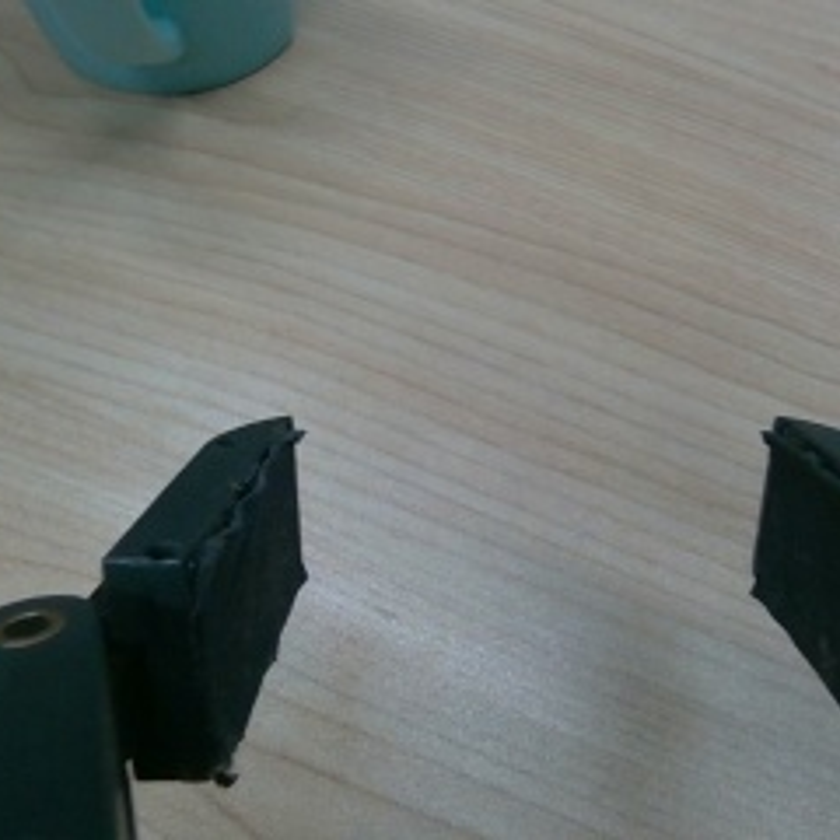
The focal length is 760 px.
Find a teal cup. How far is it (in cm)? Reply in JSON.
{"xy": [169, 47], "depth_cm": 17.5}
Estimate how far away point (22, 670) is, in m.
0.060
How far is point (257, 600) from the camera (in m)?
0.083
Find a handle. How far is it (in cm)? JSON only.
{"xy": [113, 43], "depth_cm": 18.0}
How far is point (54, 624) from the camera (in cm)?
6.6
